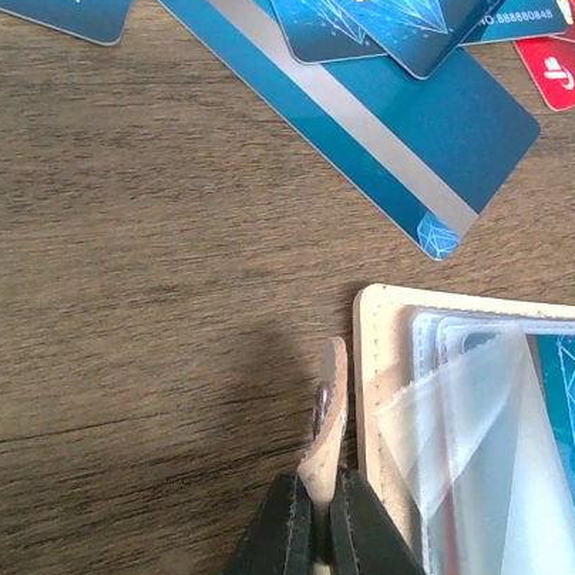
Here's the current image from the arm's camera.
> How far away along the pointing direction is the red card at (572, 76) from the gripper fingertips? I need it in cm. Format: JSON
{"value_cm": 9.4}
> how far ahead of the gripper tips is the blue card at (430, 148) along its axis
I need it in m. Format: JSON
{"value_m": 0.061}
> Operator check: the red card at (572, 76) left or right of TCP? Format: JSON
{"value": "right"}
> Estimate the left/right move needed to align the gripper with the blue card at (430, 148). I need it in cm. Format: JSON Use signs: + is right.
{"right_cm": 2.6}
